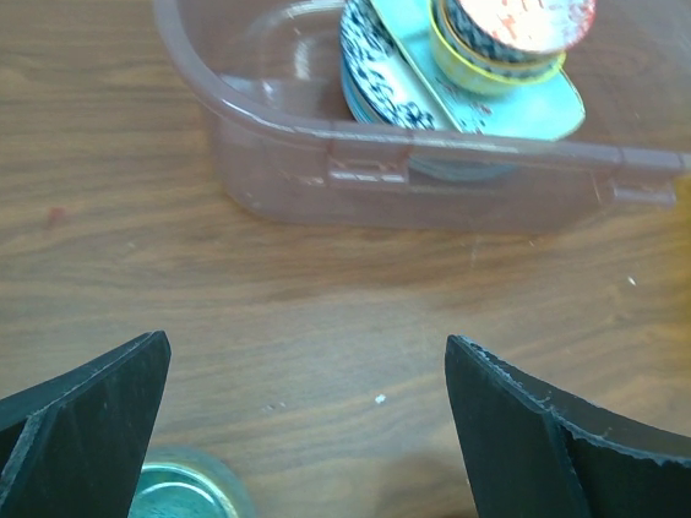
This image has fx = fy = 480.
### remaining TCP advance to the yellow bowl near (468, 76)? (in m) Tell me briefly.
Roughly 0.282 m.

### how far left-right is the yellow bowl near (468, 76) relative to the hand
(in m) Tell me briefly.
0.119 m right, roughly.

